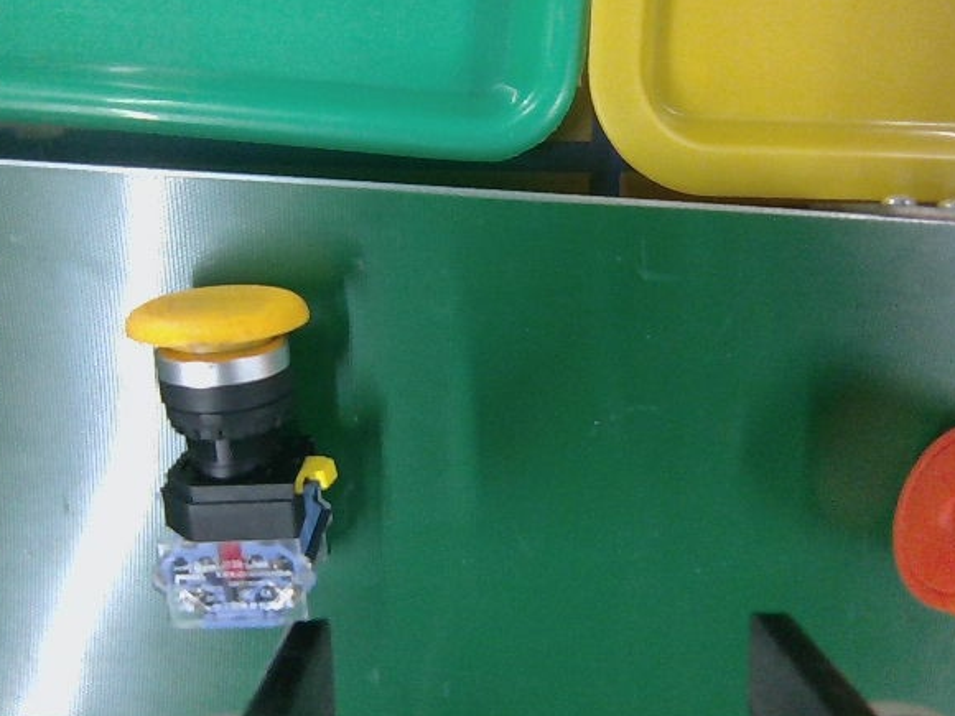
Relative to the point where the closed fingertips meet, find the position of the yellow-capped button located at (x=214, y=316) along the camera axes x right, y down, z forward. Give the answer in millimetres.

(-67, -68, -1)

